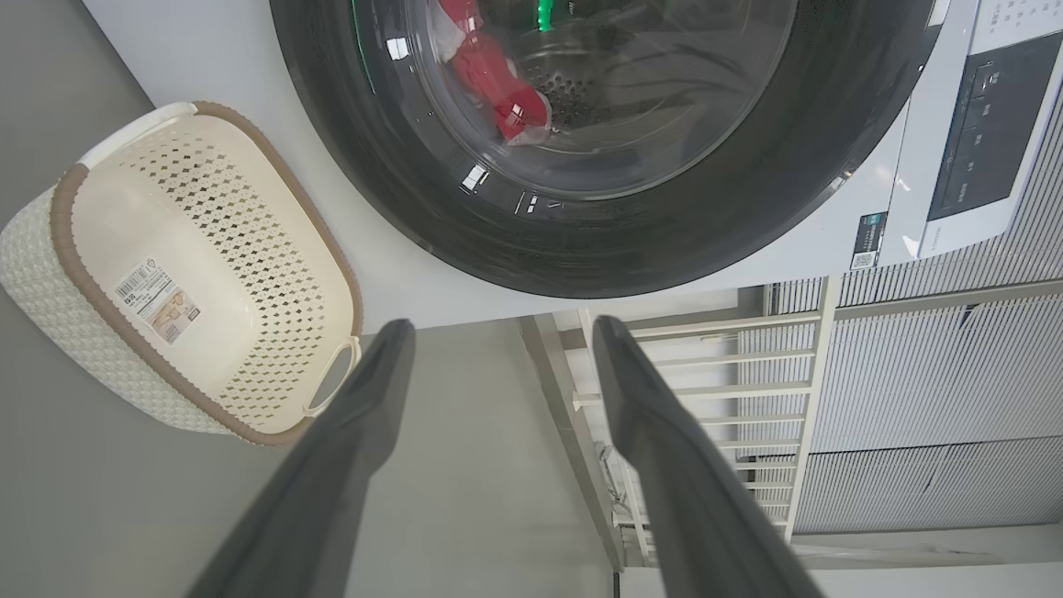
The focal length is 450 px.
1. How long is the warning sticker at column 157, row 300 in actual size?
7.6 centimetres
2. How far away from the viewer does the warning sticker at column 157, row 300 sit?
45.1 centimetres
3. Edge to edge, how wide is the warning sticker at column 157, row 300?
4.7 centimetres
